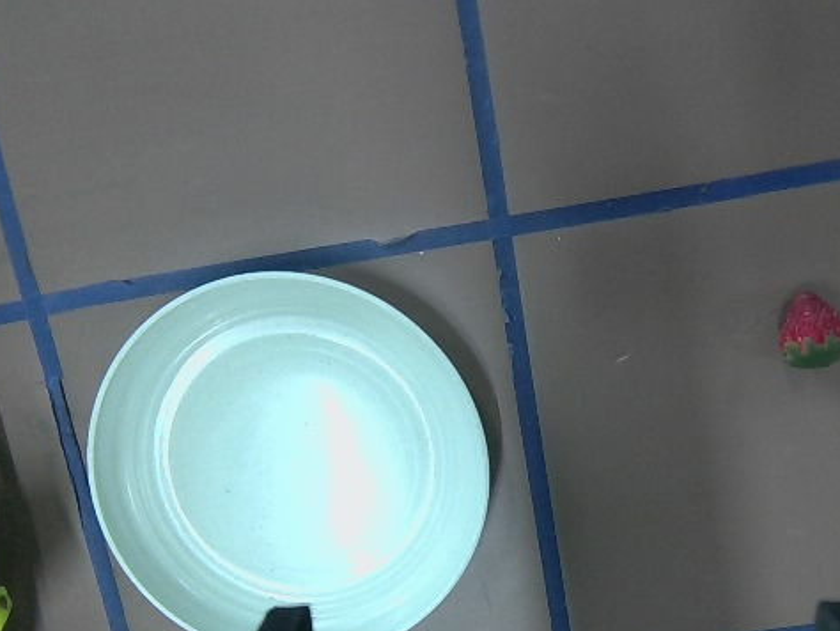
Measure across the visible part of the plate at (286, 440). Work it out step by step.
Actual size ≈ 19.8 cm
Edges: (89, 448), (488, 480)
Apparent size = sqrt((488 - 89)^2 + (480 - 448)^2) = 400 px
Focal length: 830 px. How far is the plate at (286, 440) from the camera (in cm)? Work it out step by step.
Distance = focal length * actual size / apparent size = 830 * 19.8 / 400 = 41.1 cm
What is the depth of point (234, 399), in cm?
42.0
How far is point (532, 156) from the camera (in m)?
0.398
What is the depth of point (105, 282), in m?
0.415
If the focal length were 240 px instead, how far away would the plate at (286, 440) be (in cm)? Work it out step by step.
Distance = focal length * actual size / apparent size = 240 * 19.8 / 400 = 11.9 cm
